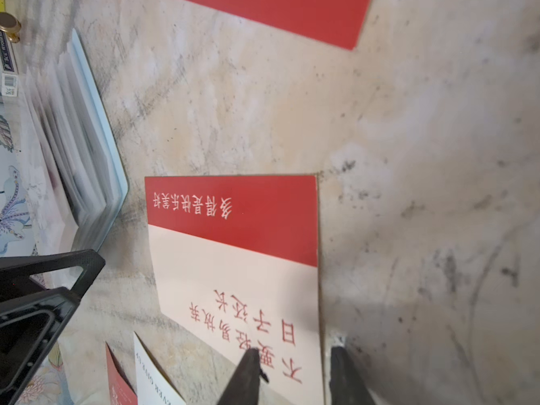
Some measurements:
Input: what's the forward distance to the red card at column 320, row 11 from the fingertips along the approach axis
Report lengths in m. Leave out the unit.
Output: 0.04
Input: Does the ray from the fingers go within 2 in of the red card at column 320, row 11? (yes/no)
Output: no
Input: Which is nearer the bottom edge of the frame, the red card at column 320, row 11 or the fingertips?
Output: the fingertips
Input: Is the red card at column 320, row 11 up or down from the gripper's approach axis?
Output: up
